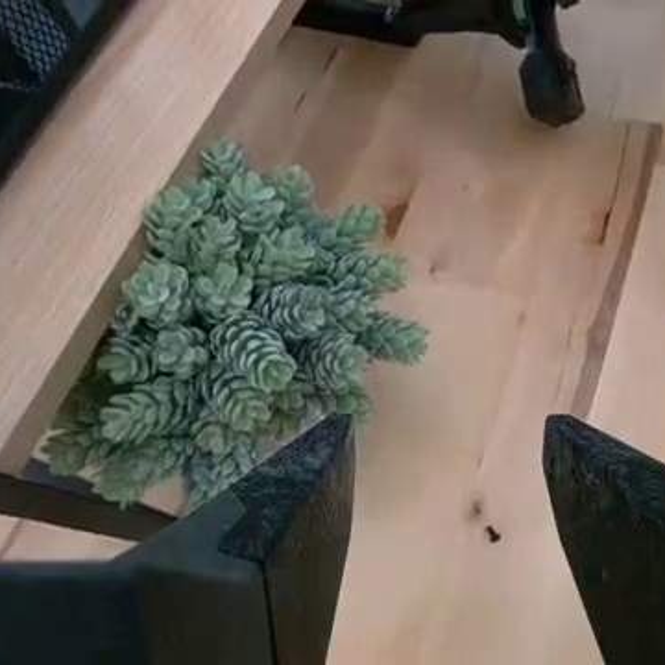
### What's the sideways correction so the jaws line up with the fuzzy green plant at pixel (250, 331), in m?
left by 0.058

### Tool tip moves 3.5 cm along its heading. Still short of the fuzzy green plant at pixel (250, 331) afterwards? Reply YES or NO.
YES

